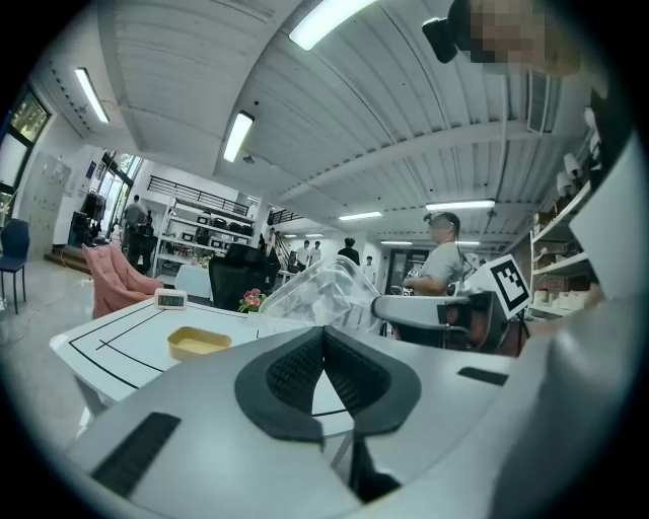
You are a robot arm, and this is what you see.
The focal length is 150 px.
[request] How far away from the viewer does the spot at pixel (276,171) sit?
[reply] 2.952 m
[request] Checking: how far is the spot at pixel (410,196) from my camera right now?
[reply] 2.943 m
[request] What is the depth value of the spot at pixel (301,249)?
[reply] 4.663 m
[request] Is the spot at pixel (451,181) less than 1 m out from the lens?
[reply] nope
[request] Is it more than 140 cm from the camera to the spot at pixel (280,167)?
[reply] yep
